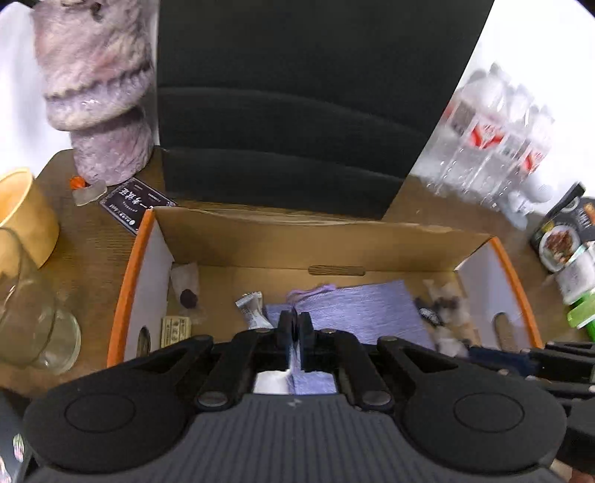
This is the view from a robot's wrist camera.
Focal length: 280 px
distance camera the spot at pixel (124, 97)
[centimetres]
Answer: 19.9 cm
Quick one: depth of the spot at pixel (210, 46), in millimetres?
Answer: 162 mm
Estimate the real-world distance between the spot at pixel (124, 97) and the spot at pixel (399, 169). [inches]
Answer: 11.3 in
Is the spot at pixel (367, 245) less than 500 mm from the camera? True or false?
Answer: True
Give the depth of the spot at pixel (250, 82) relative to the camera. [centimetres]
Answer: 19.2 cm
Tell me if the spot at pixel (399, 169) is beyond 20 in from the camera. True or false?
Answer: False
